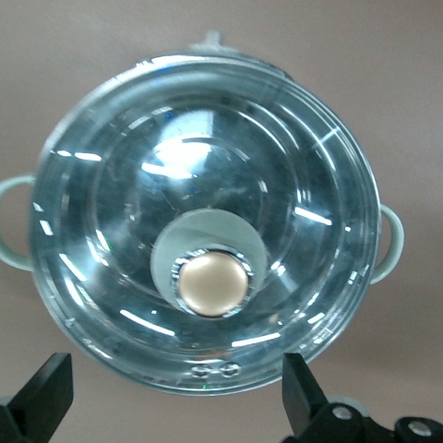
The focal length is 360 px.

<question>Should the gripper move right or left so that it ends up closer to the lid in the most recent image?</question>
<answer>Left.</answer>
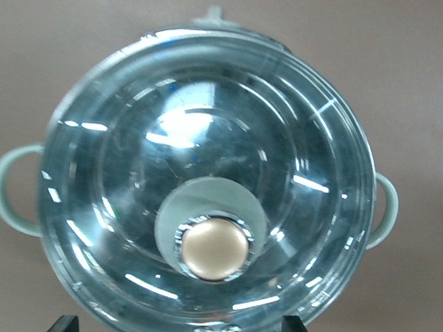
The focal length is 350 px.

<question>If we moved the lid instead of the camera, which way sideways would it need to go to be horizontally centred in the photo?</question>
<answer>Right.</answer>
